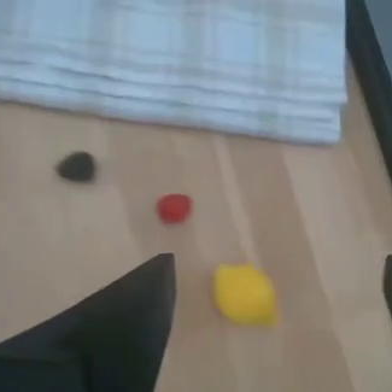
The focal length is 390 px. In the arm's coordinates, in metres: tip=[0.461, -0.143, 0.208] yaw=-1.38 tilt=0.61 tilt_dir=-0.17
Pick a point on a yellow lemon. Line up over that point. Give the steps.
Yellow lemon: at (244, 294)
Spot straight below the gripper: (185, 290)
Offset right in the picture ≈ 0.040 m
Offset up in the picture ≈ -0.002 m
Picture right, in the arm's axes = (cos(yaw), sin(yaw)) = (cos(-1.38), sin(-1.38)) = (0.190, -0.982)
Picture up, in the arm's axes = (-sin(yaw), cos(yaw)) = (0.982, 0.190)
Move = offset right × picture right + offset up × picture up = 0.040 × (0.190, -0.982) + (-0.002) × (0.982, 0.190) = (0.006, -0.040) m
Target = tip + move = (0.461, -0.143) + (0.006, -0.040) = (0.467, -0.183) m
Distance to move = √(0.006² + (-0.040)²) = 0.040 m
Lined up before the move (within 0.02 m)? 0.040 ≥ 0.02, so no
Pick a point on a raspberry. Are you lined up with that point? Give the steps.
Raspberry: at (173, 207)
Spot straight below the gripper: (185, 290)
Offset right in the picture ≈ -0.012 m
Offset up in the picture ≈ 0.062 m
Picture right, in the arm's axes = (cos(yaw), sin(yaw)) = (cos(-1.38), sin(-1.38)) = (0.190, -0.982)
Picture up, in the arm's axes = (-sin(yaw), cos(yaw)) = (0.982, 0.190)
Move = offset right × picture right + offset up × picture up = -0.012 × (0.190, -0.982) + 0.062 × (0.982, 0.190) = (0.059, 0.024) m
Target = tip + move = (0.461, -0.143) + (0.059, 0.024) = (0.520, -0.119) m
Distance to move = √(0.059² + 0.024²) = 0.064 m
Lined up (within 0.02 m)? 0.064 ≥ 0.02, so no
